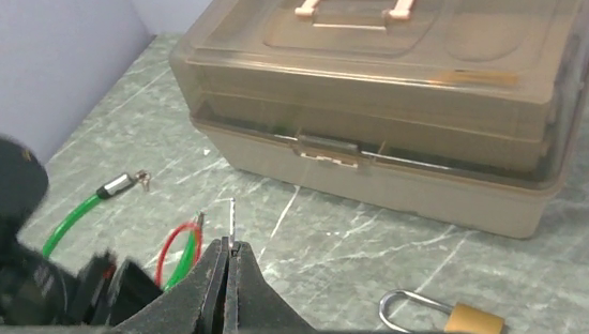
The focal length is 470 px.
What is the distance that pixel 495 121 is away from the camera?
40.6cm

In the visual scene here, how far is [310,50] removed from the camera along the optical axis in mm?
472

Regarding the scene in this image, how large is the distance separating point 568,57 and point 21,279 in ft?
1.426

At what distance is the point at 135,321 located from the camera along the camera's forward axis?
3.05 inches

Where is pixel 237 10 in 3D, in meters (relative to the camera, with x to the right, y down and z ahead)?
(-0.069, -0.186, 0.556)

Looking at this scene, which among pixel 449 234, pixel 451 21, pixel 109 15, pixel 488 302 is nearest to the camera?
pixel 451 21

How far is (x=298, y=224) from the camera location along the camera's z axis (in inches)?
23.59

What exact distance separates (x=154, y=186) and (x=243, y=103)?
0.845ft

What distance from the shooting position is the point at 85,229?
0.697 meters

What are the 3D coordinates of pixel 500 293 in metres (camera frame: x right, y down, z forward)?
(0.206, 0.128, 0.483)

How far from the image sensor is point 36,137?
0.843m

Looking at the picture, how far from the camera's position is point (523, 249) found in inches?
19.91

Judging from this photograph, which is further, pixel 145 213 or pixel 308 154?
pixel 145 213

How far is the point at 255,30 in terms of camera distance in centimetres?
51.8

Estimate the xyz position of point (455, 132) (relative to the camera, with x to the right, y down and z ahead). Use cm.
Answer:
(14.3, -3.1, 43.6)

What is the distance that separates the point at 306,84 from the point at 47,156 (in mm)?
639

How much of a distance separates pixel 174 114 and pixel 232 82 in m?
0.326

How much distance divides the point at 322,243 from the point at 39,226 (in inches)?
19.10

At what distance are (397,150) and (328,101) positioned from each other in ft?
0.287

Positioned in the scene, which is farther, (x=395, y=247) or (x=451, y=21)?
(x=395, y=247)

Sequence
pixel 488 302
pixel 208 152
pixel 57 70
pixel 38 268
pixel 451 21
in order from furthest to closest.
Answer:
pixel 57 70 > pixel 208 152 > pixel 488 302 > pixel 451 21 > pixel 38 268

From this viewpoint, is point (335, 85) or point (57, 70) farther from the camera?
point (57, 70)

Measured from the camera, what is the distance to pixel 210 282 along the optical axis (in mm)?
101
